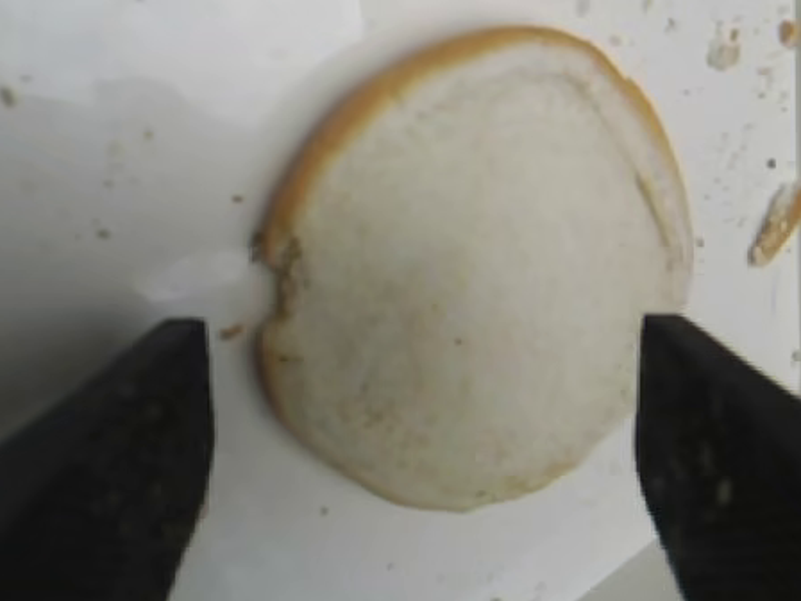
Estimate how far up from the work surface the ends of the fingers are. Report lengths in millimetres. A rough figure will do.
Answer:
about 36 millimeters
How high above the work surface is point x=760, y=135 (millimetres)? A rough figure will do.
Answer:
about 0 millimeters
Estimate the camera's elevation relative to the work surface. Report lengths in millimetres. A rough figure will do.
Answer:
about 127 millimeters
